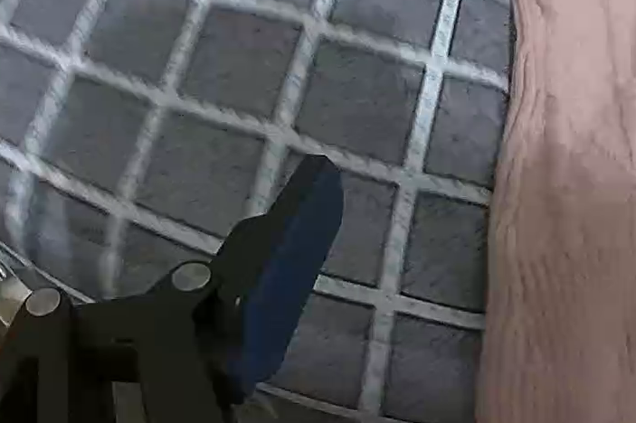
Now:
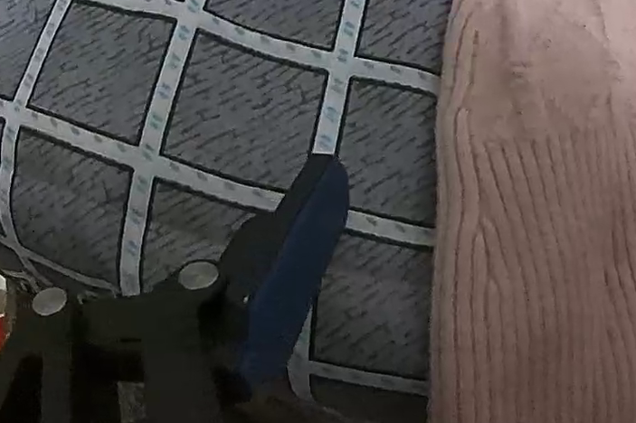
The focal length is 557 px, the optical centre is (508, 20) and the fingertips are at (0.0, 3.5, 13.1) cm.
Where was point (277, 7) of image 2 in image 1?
[356, 130]
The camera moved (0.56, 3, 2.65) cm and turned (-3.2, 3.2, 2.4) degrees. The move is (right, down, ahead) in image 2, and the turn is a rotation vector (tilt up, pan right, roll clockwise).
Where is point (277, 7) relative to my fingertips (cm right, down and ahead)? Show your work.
In image 1: (356, 130)
Lens distortion: large, but it mostly cancels out here
Without the rotation = (356, 130) rotated by (3.2, -3.2, -2.4) degrees = (328, 106)
Shift in y = 106 − 7 = 99 px
Pixels from centre = 106 − 20 = 86 px
Depth = (focal length × move down − pixels from centre × move ahead) / shift = (557 × 3 − 86 × 2.65) / 99 = (1671 − 227.9) / 99 = 1443.1 / 99 = 14.6 cm
Right of the camera ≈ -6.4 cm
Down from the camera ≈ -0.4 cm
Offset = (right, down, depth) − fingertips = (-6.4, -0.4, 14.6) − (0.0, 3.5, 13.1) = (-6.4, -3.9, 1.5) cm
If I closed now, would that point be between the fingertips? no
